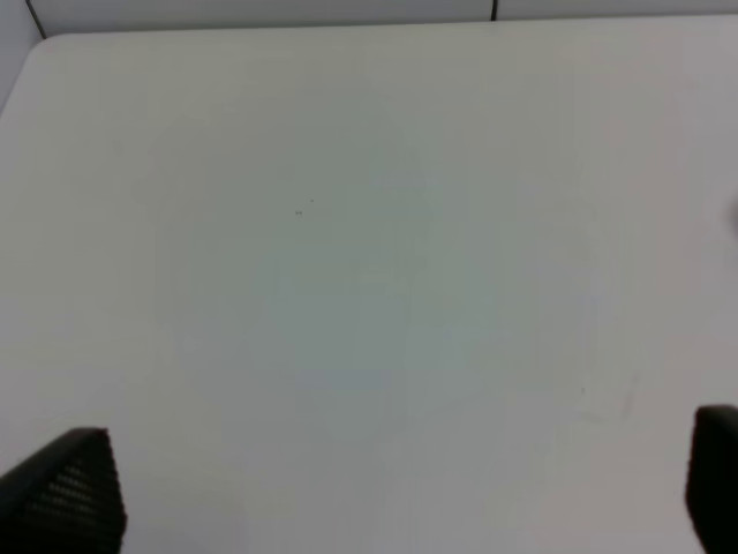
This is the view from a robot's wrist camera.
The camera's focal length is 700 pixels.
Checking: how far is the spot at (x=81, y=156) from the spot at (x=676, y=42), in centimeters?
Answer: 48.7
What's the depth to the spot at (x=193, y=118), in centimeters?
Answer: 53.8
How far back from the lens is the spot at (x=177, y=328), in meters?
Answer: 0.410
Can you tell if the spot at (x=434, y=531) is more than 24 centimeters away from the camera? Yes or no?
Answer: yes
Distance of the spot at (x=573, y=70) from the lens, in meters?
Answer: 0.572
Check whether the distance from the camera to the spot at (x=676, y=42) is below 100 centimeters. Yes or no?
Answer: yes
